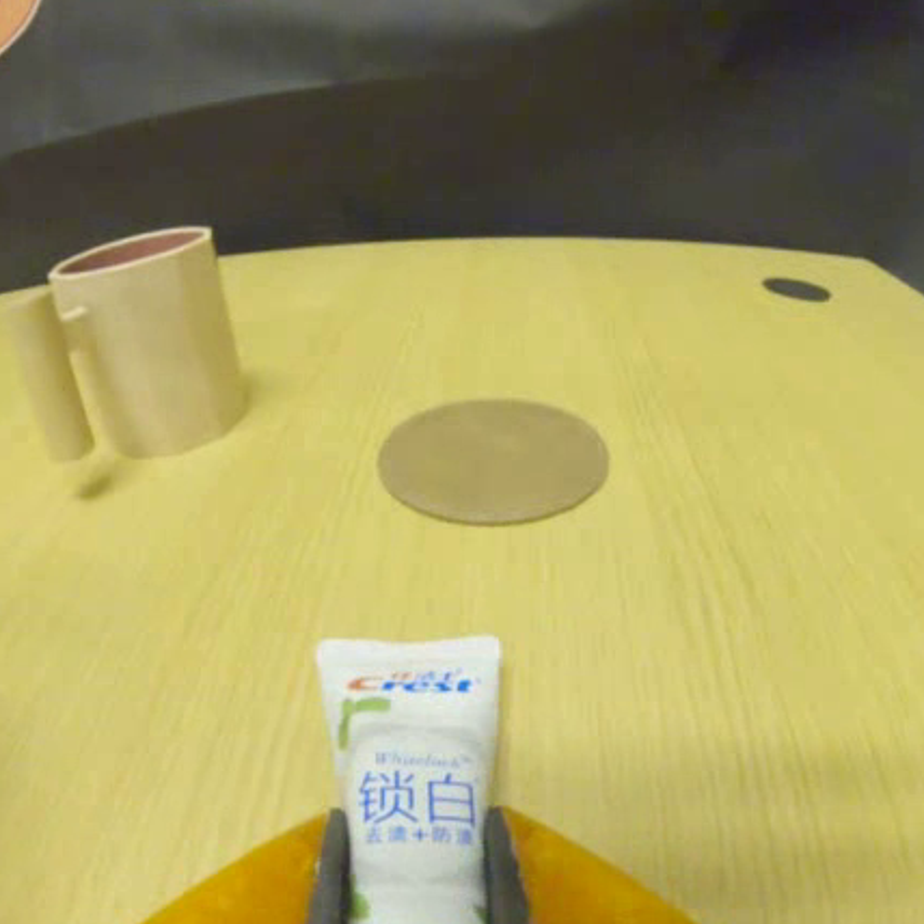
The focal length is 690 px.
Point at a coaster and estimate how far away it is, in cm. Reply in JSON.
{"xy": [497, 460], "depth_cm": 29.2}
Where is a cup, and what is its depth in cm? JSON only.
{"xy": [124, 324], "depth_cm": 27.0}
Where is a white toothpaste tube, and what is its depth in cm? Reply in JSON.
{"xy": [411, 691], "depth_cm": 17.5}
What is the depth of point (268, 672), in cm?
20.5
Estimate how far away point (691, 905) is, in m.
0.13
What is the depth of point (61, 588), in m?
0.24
